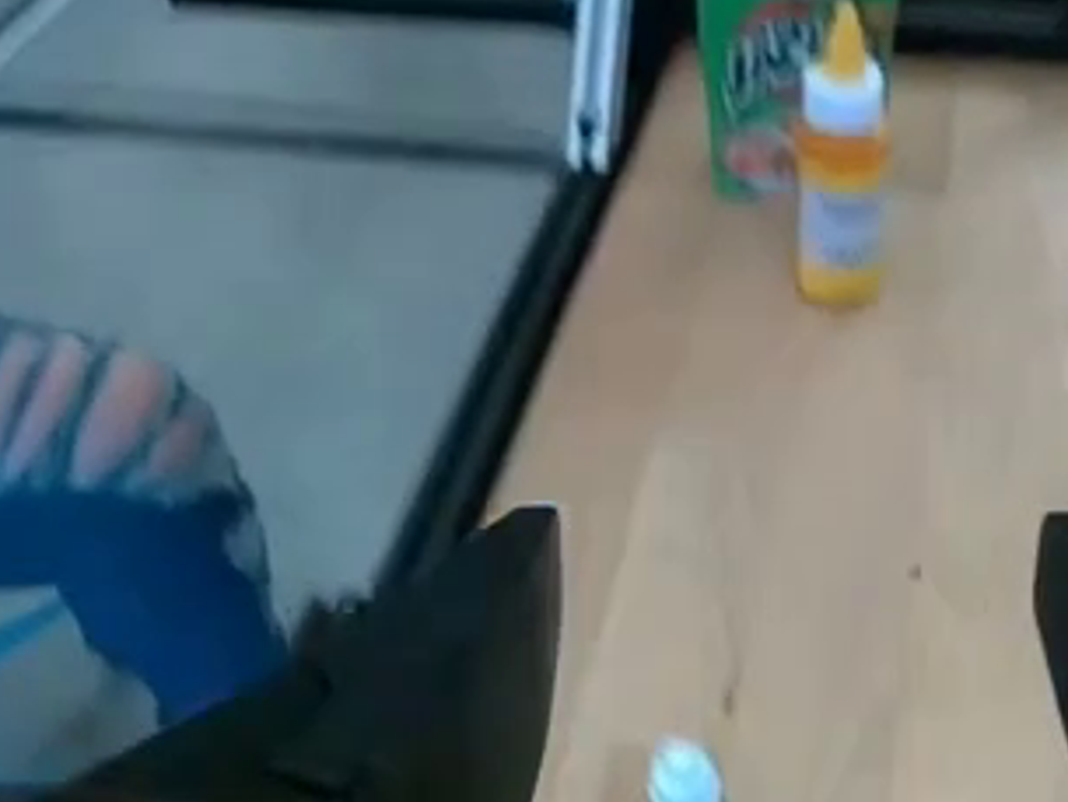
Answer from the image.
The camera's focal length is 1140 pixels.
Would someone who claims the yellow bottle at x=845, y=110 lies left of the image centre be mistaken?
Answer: Yes.
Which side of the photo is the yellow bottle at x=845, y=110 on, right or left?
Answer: Right.
